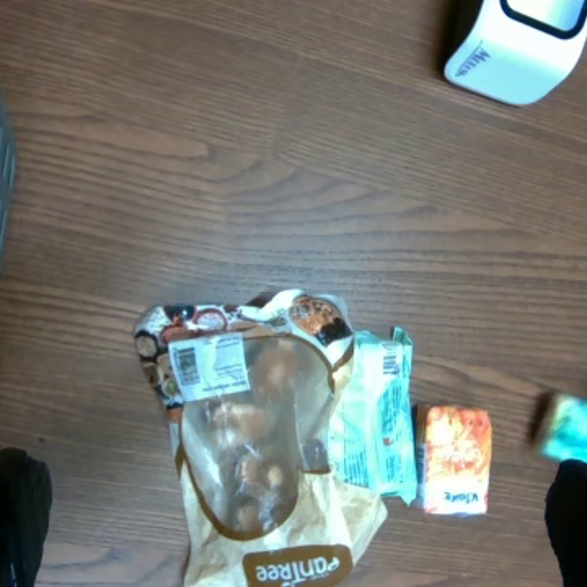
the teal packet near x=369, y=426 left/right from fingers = 5 centimetres right
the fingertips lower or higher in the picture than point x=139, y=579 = higher
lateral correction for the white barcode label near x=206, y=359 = left
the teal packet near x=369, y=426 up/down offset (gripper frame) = 18 centimetres down
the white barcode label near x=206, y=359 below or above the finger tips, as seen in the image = above
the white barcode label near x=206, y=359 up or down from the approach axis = down
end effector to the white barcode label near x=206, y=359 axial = 21 centimetres
